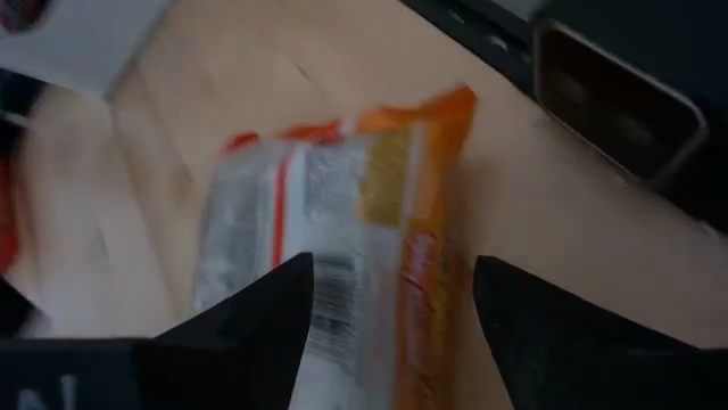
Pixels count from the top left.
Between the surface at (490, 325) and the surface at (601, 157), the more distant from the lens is the surface at (601, 157).
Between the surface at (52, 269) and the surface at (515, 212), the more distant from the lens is the surface at (52, 269).
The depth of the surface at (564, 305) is 7.1 cm.
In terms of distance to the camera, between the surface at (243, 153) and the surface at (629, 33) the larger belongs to the surface at (243, 153).
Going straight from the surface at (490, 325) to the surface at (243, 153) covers 11.1 cm.
